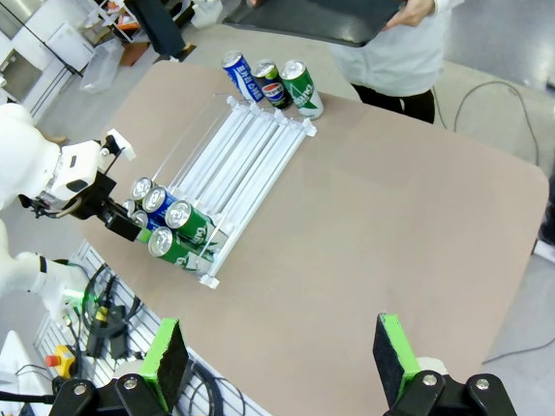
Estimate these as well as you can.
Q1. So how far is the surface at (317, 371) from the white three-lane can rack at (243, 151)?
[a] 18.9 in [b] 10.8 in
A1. a

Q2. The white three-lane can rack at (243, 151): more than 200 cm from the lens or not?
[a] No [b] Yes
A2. a

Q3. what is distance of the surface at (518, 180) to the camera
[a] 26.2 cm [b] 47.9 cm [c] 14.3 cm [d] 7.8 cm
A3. b

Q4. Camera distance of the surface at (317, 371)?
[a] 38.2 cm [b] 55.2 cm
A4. b

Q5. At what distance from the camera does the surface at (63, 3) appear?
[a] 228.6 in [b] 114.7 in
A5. b

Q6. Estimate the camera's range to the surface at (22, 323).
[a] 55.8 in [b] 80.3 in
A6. b

